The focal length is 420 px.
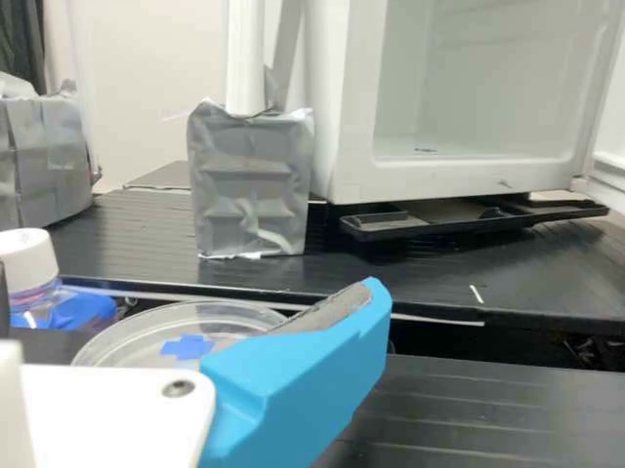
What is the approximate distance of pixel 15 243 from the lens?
242 mm

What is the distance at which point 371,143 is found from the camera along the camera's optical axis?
0.348 meters

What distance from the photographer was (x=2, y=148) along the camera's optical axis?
1.105 feet

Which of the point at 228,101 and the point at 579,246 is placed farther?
the point at 579,246

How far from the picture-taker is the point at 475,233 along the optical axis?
0.418m

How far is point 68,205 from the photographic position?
0.419m

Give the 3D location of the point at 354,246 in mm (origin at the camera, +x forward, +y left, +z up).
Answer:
(373, -34, -11)

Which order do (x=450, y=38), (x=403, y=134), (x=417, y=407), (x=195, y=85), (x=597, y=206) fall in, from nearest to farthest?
(x=417, y=407) → (x=597, y=206) → (x=450, y=38) → (x=403, y=134) → (x=195, y=85)

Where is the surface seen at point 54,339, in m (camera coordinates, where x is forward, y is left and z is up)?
(0.223, 0.136, -0.055)

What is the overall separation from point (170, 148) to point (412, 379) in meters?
0.942

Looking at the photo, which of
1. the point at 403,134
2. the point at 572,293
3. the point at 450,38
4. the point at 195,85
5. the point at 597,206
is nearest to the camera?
the point at 572,293

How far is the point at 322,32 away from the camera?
336mm

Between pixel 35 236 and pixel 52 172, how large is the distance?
0.166 metres

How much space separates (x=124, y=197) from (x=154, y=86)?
1.849ft

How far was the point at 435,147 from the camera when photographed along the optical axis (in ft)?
1.662

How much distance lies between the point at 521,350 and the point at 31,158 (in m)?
0.410

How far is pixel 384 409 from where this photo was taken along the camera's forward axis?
0.177 metres

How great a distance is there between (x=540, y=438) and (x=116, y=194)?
0.505 m

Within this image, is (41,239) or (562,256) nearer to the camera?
(41,239)

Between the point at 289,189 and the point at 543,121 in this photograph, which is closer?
the point at 289,189

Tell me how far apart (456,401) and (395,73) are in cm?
55.2

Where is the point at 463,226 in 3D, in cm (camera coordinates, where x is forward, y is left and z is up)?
(36.7, -12.6, 0.6)

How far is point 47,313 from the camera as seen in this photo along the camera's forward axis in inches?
9.74
